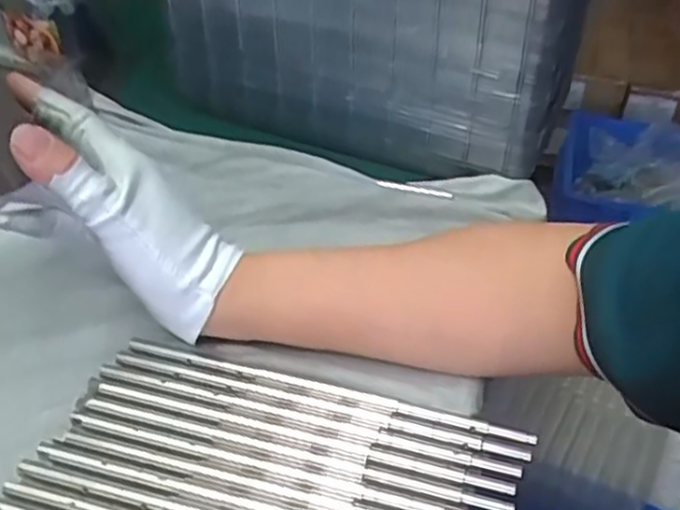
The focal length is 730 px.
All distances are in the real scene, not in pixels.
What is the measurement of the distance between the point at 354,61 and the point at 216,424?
0.25 meters

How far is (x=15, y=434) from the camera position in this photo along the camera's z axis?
35.6 cm

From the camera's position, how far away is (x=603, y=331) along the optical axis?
31.6 cm

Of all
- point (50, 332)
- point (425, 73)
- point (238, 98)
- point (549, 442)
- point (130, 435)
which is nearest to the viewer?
point (130, 435)

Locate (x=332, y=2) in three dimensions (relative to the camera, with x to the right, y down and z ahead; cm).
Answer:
(-0.5, -15.8, 45.7)

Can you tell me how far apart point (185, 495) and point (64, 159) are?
15.8 centimetres

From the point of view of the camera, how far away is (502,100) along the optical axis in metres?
0.45

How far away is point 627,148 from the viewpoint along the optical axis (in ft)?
4.53

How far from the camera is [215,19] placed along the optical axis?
0.51 metres

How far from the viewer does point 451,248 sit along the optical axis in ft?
1.21

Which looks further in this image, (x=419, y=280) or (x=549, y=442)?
(x=549, y=442)

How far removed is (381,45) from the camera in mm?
459

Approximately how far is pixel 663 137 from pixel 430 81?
109.7 centimetres

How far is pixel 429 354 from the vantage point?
367 mm

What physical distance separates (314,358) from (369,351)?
29 mm

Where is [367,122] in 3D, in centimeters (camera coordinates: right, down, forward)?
(1.9, -9.1, 50.0)

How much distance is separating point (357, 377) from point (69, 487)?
141 millimetres

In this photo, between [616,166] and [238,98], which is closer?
[238,98]

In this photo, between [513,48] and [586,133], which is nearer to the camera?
[513,48]

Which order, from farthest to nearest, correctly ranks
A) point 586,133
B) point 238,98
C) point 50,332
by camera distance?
point 586,133 → point 238,98 → point 50,332

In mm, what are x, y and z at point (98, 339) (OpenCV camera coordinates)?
(-128, 45, 396)

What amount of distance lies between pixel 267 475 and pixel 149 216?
0.13 m

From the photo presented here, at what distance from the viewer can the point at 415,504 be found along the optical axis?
32.3 cm
